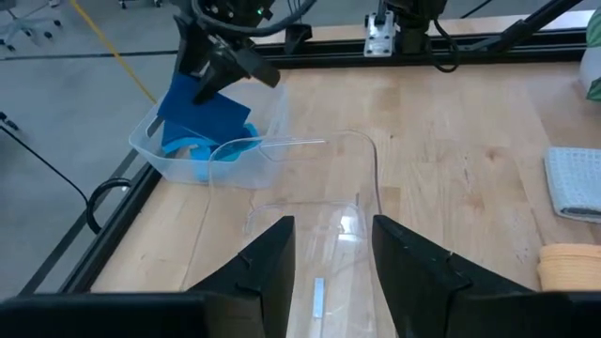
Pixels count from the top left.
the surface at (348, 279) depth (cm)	31.5
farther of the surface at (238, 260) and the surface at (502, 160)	surface at (502, 160)
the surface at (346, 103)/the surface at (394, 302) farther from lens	surface at (346, 103)
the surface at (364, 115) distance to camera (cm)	48.2
